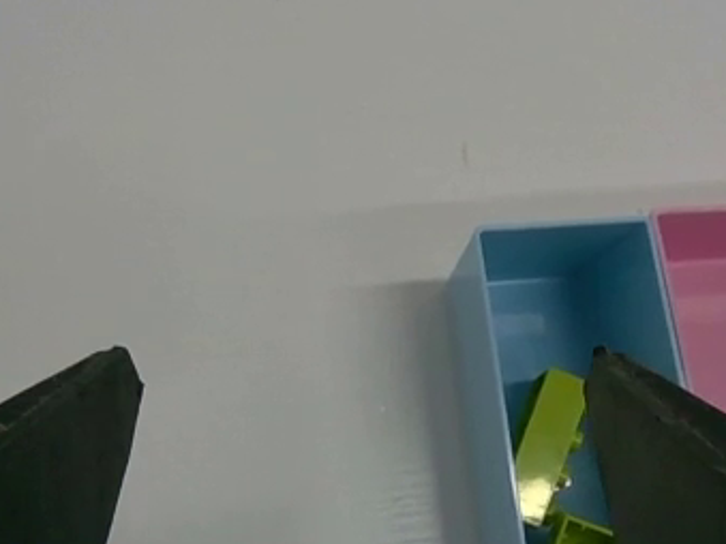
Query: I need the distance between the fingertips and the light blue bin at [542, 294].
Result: The gap is 26 cm.
